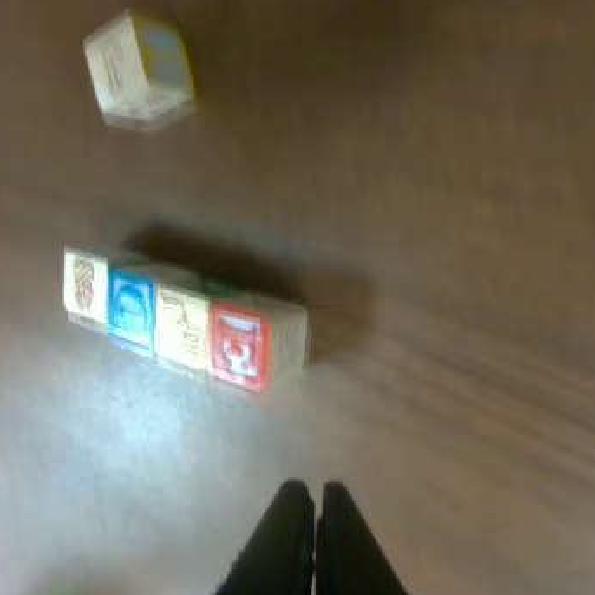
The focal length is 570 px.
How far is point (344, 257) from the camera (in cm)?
22.7
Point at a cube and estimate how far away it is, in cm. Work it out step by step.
Location: (136, 58)
Opposite edges: (92, 81), (186, 59)
Apparent size = sqrt((186 - 92)^2 + (81 - 59)^2) = 97 px
Actual size ≈ 4.2 cm
Distance = focal length * actual size / apparent size = 570 * 4.2 / 97 = 24.7 cm
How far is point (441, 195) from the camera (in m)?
0.204
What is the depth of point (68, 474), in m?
0.341
